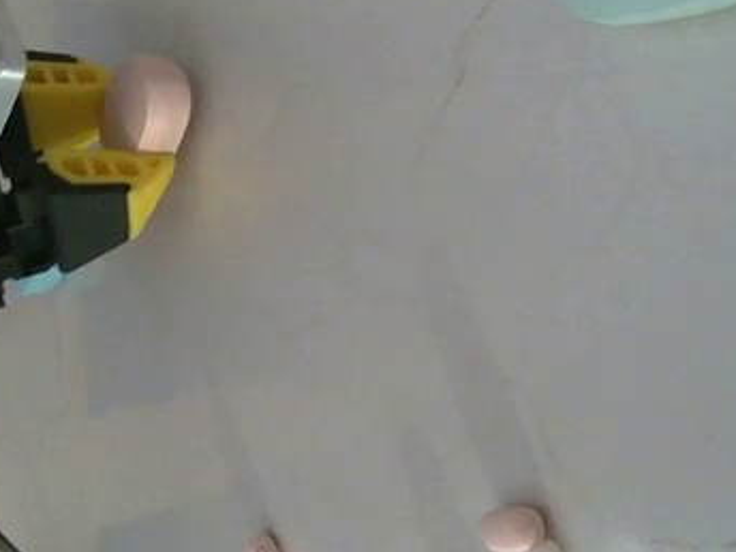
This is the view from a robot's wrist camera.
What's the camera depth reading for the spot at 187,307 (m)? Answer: The spot at 187,307 sits about 0.414 m away.
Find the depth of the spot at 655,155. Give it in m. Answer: That's 0.226 m.
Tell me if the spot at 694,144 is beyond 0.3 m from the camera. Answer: no
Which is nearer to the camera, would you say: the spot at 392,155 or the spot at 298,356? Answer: That would be the spot at 392,155.
